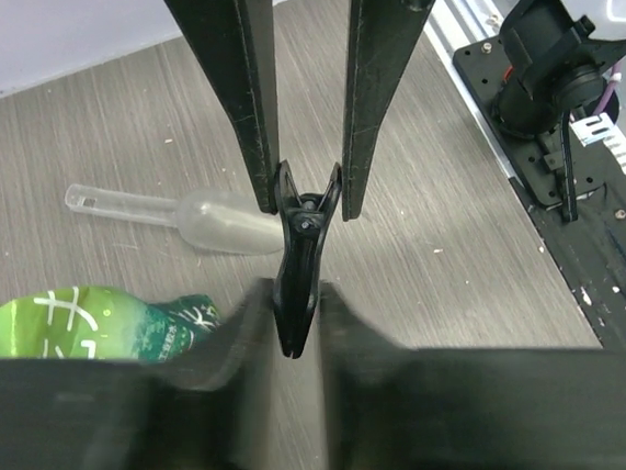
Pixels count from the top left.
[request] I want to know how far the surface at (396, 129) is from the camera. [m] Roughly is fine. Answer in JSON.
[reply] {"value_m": 0.46}
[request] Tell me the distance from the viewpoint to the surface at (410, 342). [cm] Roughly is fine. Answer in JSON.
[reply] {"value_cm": 39}
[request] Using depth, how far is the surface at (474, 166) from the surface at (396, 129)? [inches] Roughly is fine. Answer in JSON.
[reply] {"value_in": 4}
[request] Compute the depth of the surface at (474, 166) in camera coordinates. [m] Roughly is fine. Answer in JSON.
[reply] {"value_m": 0.44}
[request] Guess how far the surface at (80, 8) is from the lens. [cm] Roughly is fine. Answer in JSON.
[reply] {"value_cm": 48}
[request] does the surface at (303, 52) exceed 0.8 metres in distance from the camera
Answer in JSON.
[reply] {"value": false}
